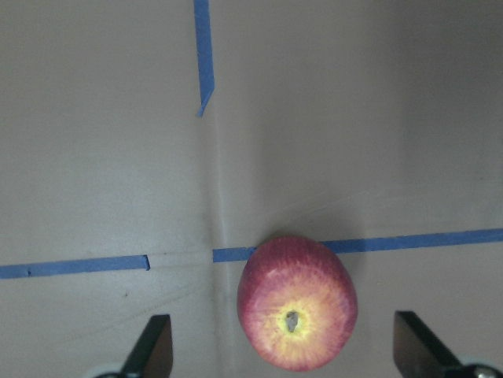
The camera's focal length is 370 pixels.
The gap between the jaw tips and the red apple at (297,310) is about 0.05 m.
